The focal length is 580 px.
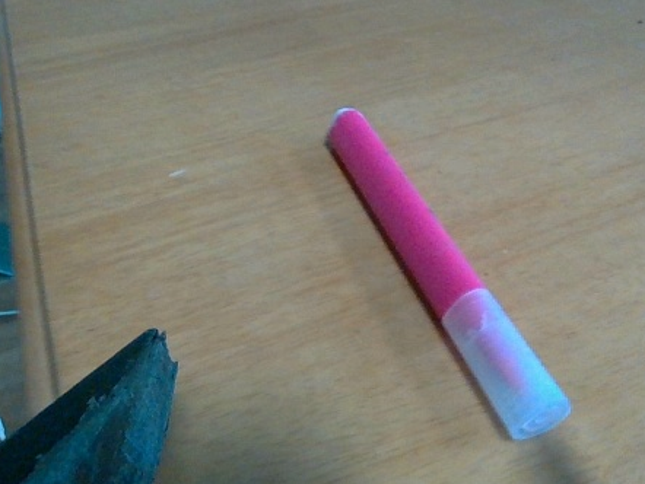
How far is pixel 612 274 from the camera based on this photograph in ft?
0.565

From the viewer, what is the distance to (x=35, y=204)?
0.202m

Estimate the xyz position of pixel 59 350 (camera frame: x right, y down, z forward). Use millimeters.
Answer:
(-71, 29, 159)

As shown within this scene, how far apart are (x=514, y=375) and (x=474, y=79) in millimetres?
165

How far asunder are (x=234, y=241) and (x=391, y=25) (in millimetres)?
178

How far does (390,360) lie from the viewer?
0.153 meters

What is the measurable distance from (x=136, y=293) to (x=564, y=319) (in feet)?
0.401

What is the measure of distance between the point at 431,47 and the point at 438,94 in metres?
0.048

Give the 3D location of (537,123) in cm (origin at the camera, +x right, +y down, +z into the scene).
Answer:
(8.8, -4.8, 23.3)

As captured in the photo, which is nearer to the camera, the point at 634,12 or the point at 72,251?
the point at 72,251

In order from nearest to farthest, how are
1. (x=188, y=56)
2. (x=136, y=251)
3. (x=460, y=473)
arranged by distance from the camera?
(x=460, y=473) < (x=136, y=251) < (x=188, y=56)

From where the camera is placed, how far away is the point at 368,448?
13.5 cm

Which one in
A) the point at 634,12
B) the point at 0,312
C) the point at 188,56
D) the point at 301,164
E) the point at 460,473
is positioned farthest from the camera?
the point at 0,312

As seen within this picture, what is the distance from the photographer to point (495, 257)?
0.585 feet

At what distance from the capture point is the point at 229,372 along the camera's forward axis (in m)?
0.151

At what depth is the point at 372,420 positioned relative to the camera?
0.140 m

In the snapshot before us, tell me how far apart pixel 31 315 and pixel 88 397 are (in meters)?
0.105

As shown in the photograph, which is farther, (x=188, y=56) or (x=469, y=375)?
(x=188, y=56)

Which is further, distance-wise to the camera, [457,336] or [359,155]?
[359,155]

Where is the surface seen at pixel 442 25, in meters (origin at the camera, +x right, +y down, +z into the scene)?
(0.064, -0.115, 0.306)

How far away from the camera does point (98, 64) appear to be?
27.4cm

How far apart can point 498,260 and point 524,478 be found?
0.069 m

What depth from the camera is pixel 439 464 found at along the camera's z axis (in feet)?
0.432
